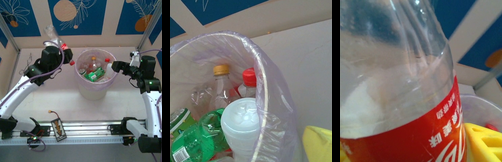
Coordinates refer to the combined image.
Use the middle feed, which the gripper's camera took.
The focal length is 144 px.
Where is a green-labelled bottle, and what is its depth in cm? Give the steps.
Location: (195, 140)
Opposite edges: (192, 125), (212, 157)
Size in the image = √((212 - 192)² + (157 - 125)²) = 38 px
Actual size ≈ 5.6 cm
Depth = focal length × actual size / size in the image = 144 × 5.6 / 38 = 21.2 cm
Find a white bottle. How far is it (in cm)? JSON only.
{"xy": [241, 118], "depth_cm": 14.7}
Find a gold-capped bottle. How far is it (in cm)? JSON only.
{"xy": [220, 69], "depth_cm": 27.8}
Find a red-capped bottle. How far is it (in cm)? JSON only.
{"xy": [249, 77], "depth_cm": 19.7}
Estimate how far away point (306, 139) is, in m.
0.090
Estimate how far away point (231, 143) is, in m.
0.148
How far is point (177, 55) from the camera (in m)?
0.273
